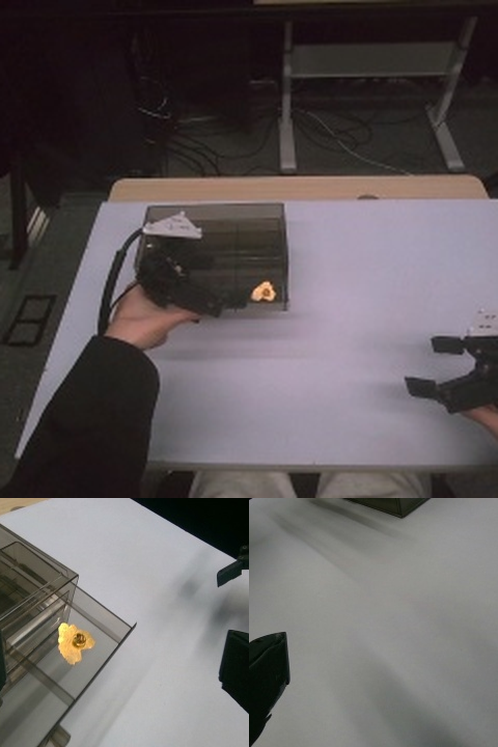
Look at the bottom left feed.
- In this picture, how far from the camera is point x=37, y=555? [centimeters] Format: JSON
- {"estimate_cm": 18.9}
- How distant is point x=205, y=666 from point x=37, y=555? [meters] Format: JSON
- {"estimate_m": 0.256}
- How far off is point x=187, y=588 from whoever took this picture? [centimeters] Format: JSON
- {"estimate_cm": 41.5}
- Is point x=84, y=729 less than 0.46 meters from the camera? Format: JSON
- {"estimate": true}
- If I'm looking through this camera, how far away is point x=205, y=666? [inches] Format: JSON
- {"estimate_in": 12.6}
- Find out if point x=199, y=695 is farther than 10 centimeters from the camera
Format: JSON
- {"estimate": true}
